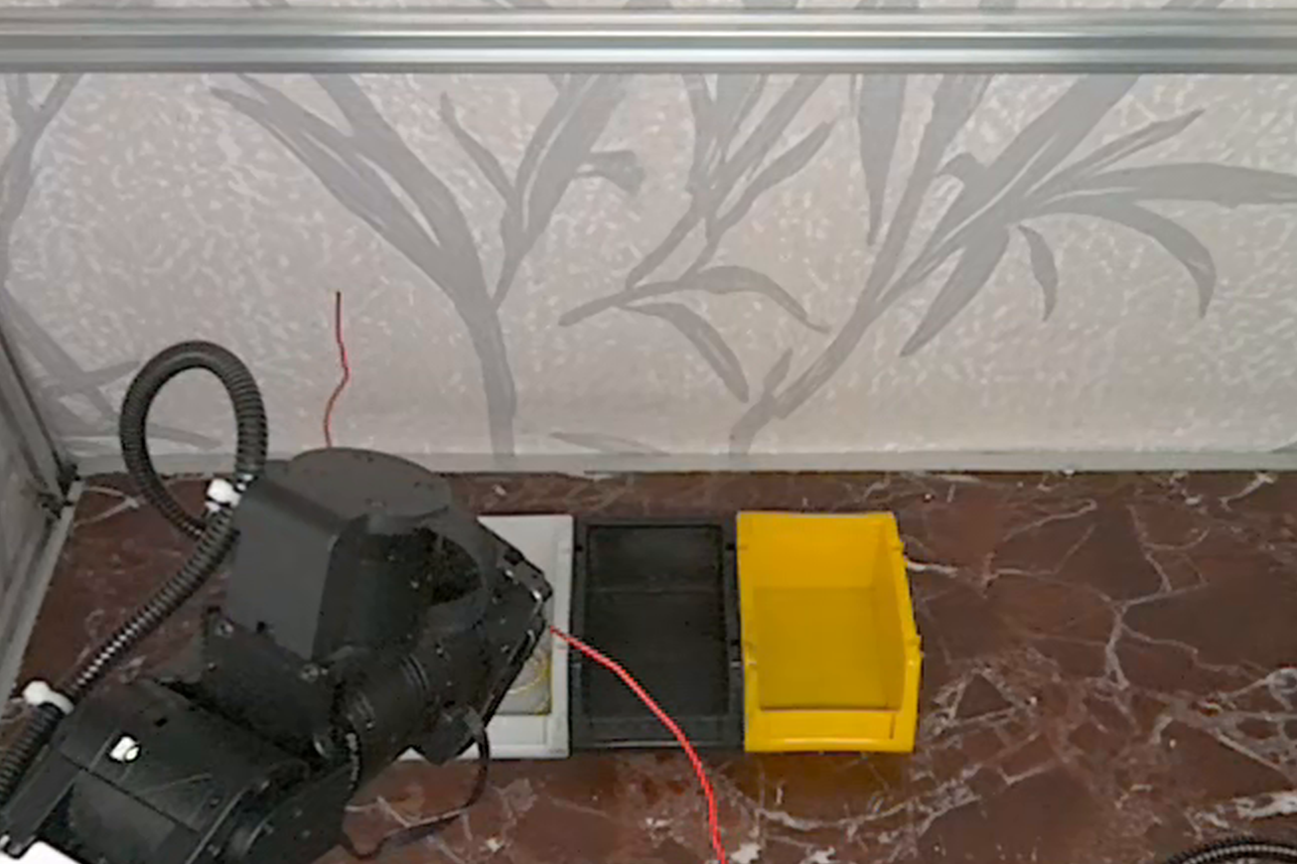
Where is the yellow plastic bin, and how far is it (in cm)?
(821, 600), 114.0 cm
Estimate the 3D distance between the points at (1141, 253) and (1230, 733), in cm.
37.5
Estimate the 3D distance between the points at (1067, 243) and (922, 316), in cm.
12.4
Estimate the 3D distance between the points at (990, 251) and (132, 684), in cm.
82.2
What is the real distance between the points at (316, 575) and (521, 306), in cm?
72.4
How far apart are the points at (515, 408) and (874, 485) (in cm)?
31.1
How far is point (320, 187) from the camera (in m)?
1.076
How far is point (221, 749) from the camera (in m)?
0.464
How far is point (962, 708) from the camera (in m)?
1.086
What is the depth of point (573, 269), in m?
1.137
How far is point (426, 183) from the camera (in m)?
1.073
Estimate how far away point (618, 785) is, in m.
1.041
